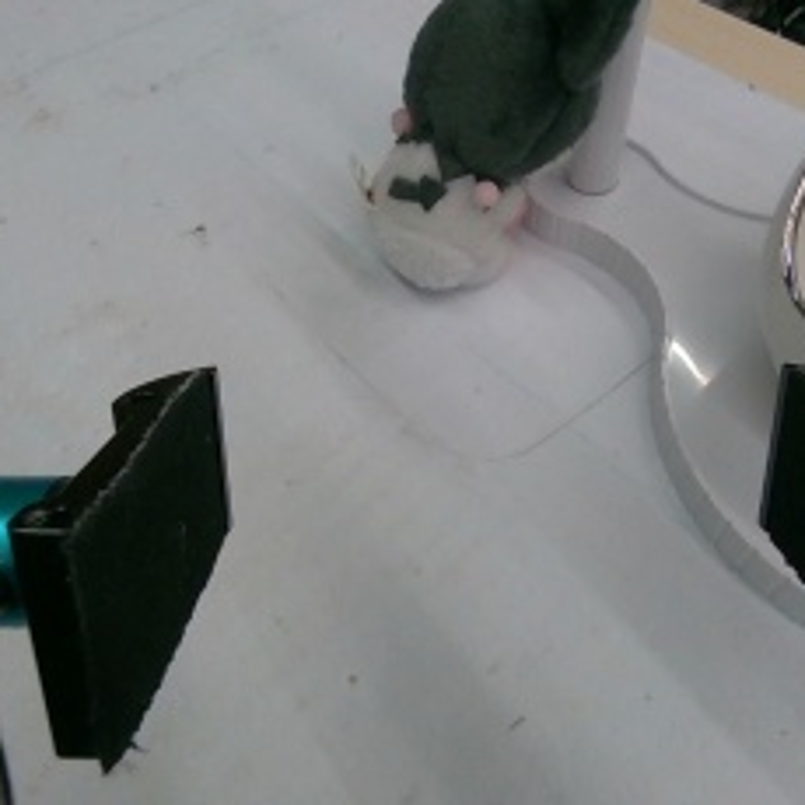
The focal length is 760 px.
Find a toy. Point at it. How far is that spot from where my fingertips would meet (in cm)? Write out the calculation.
Where the fingertips would meet: at (475, 428), depth ~ 11.2 cm
Toy: at (516, 43), depth ~ 21.9 cm
Forward = object depth - fingertip depth = 21.9 - 11.2 = 10.7 cm
Right of the fingertips ~ 2.0 cm
Down from the fingertips ~ -10.5 cm
Total distance = sqrt(forward**2 + right**2 + down**2) = sqrt(10.7**2 + 2.0**2 + (-10.5)**2) = 15.1 cm
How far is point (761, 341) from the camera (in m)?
0.25
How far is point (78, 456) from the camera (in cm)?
24.8
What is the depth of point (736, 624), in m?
0.21
